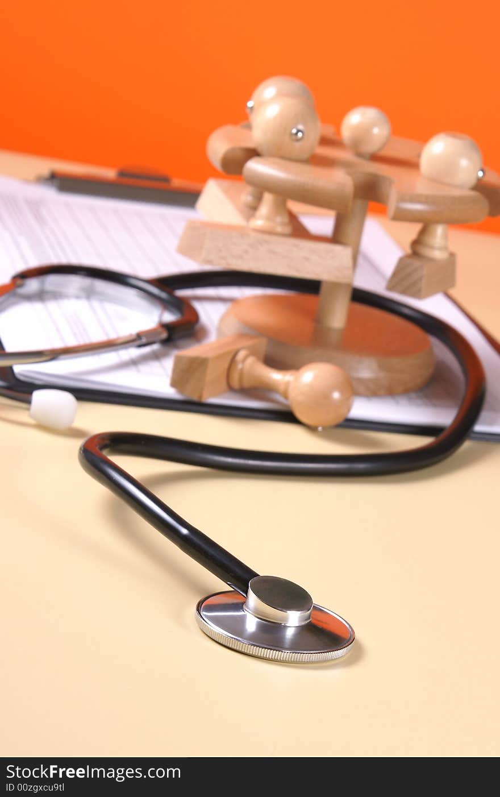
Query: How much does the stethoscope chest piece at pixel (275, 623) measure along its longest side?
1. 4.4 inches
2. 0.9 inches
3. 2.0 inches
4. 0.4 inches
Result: 3.
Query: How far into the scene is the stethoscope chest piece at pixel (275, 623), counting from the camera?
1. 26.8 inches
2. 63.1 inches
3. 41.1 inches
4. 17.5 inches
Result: 4.
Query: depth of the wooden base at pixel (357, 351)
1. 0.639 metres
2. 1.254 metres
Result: 1.
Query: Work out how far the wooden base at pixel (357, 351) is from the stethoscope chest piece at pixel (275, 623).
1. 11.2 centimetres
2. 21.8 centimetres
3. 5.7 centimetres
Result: 2.
